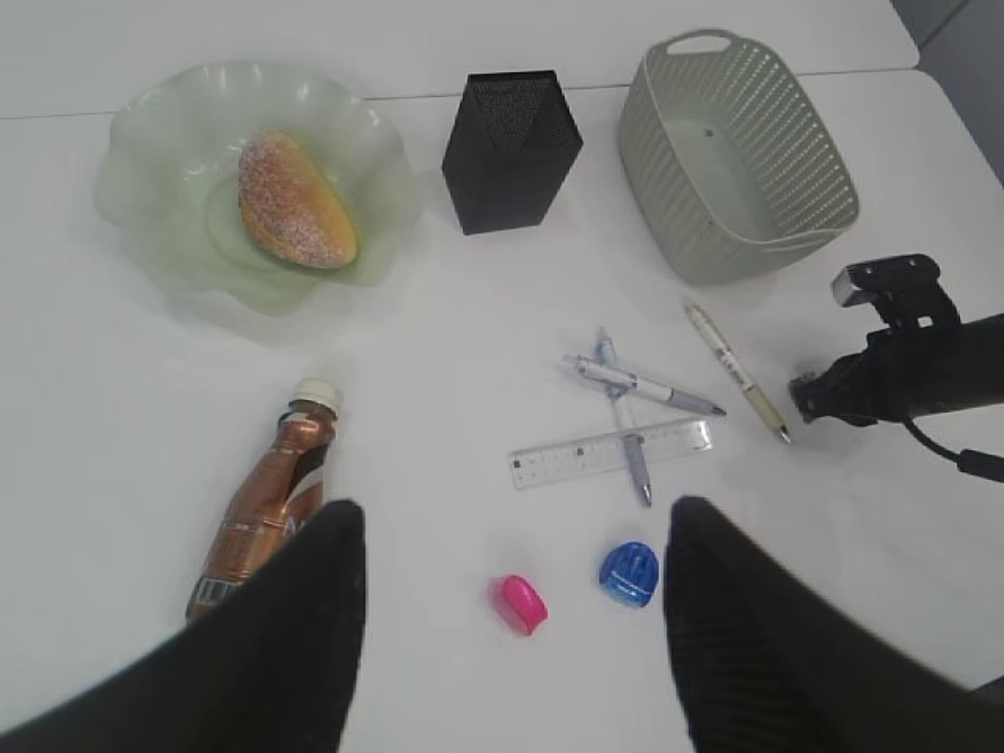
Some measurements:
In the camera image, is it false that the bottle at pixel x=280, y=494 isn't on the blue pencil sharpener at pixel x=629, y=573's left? yes
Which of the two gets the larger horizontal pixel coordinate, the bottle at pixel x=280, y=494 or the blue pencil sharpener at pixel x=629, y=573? the blue pencil sharpener
